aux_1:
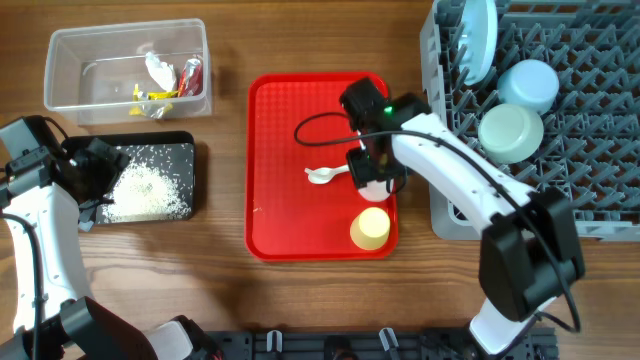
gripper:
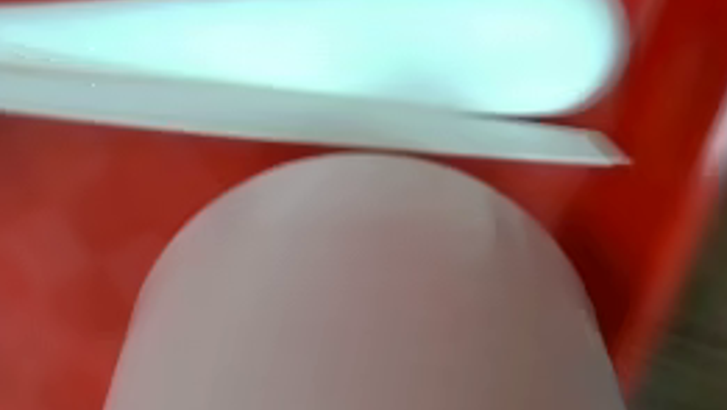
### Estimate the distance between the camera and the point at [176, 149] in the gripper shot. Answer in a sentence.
The point at [176, 149] in the gripper shot has a depth from the camera of 0.149 meters.

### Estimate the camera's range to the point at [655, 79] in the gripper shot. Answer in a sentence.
Measured from the camera, the point at [655, 79] in the gripper shot is 0.144 meters away.

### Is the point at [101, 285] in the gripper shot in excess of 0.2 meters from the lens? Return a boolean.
False

